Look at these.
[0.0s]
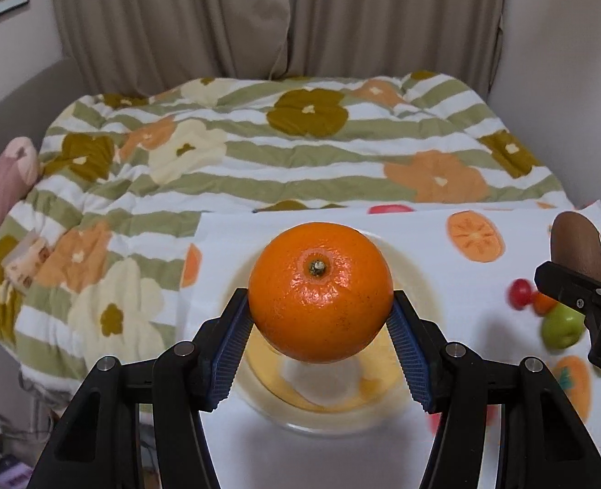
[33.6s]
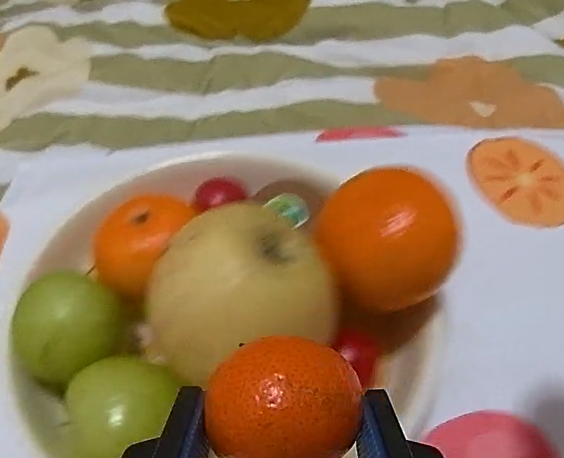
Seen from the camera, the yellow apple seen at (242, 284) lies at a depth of 159 mm.
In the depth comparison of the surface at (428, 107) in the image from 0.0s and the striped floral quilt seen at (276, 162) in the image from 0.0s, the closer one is the striped floral quilt seen at (276, 162) in the image from 0.0s.
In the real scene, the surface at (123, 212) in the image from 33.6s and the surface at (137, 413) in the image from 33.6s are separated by 99 mm, point to point.
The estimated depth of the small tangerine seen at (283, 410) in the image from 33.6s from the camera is 99 mm.
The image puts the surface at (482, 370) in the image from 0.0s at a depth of 60 mm.
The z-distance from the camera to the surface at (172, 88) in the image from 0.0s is 1101 mm.
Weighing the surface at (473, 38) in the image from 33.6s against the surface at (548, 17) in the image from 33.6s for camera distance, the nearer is the surface at (473, 38) in the image from 33.6s.
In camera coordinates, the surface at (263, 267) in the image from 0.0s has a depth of 104 mm.
